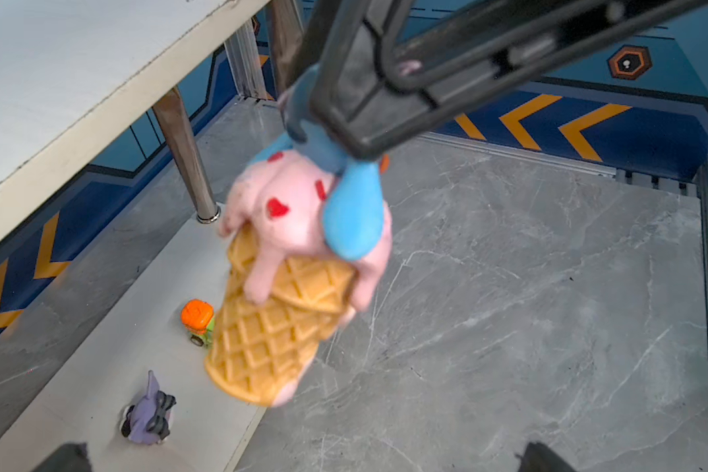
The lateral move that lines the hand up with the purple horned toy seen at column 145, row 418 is 12.5 centimeters to the left.
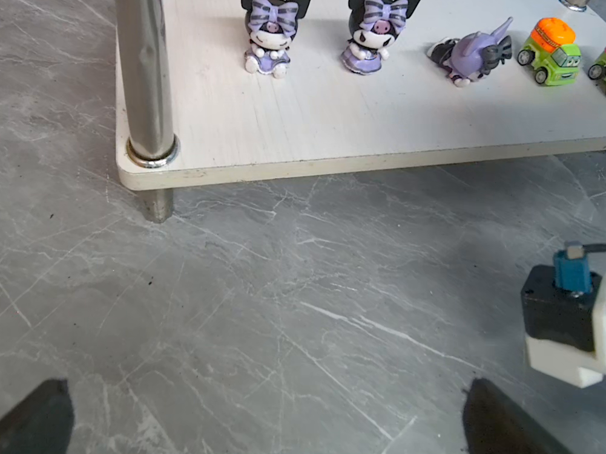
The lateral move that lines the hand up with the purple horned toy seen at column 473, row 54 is 15.2 centimeters to the right.
